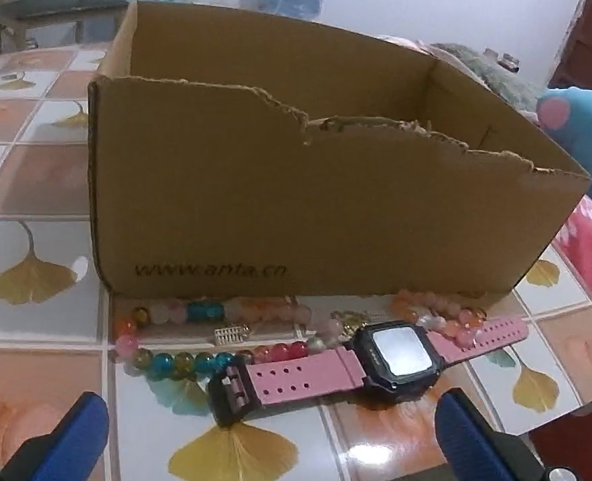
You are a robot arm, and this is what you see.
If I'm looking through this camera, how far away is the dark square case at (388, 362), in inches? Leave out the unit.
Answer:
7.6
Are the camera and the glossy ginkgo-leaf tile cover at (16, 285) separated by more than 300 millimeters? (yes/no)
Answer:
no
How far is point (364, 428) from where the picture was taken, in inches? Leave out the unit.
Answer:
7.2
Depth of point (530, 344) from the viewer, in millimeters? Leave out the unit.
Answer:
265
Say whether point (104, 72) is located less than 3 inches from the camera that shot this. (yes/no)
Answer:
no
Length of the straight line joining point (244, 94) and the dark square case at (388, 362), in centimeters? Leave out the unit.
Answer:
13.9
